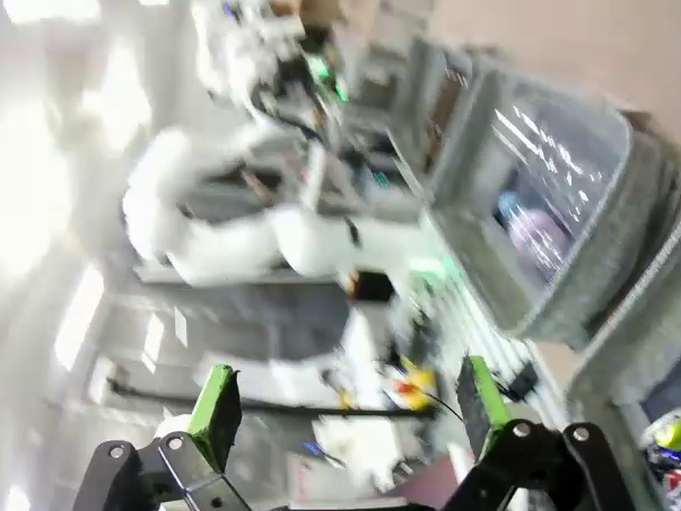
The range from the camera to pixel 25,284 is 199.7 cm.
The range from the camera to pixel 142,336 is 305.8 cm.
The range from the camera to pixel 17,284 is 191.0 cm.
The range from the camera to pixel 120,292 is 325.9 cm.
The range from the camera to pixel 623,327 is 26.3 cm.
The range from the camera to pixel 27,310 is 203.6 cm.
